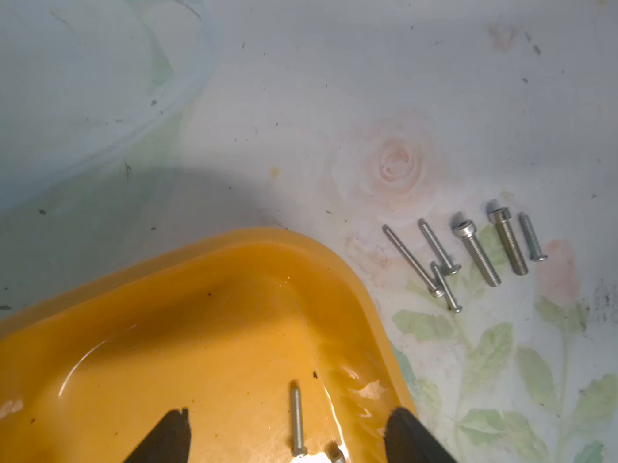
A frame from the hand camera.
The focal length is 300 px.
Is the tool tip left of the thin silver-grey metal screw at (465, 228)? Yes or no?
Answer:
yes
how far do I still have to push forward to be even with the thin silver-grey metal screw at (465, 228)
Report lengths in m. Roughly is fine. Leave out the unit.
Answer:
0.13
